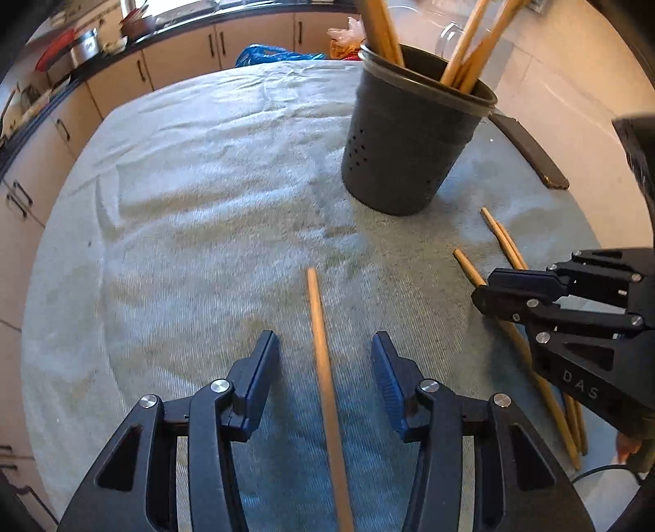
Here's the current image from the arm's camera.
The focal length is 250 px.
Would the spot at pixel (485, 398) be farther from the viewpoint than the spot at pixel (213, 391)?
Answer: yes
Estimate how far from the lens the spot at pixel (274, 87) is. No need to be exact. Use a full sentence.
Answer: In camera coordinates, the spot at pixel (274, 87) has a depth of 25 centimetres.
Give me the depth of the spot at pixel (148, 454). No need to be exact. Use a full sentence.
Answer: From the lens, the spot at pixel (148, 454) is about 4 centimetres away.
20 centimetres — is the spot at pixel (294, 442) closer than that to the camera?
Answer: yes
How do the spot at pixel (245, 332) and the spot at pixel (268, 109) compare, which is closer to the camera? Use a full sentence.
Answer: Comparing the spot at pixel (245, 332) with the spot at pixel (268, 109), the nearer to the camera is the spot at pixel (245, 332).
